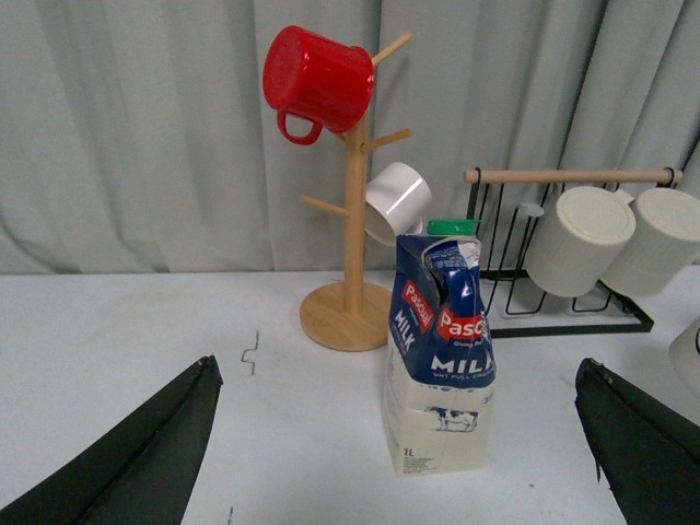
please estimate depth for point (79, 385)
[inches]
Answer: I'd say 17.1 inches.
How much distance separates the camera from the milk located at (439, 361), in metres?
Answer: 0.280 metres or so.
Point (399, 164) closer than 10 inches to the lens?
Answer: no
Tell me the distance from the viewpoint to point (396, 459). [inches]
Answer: That's 13.6 inches.
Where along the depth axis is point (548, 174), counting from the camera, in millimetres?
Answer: The depth is 474 millimetres.
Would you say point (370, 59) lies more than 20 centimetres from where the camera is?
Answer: yes
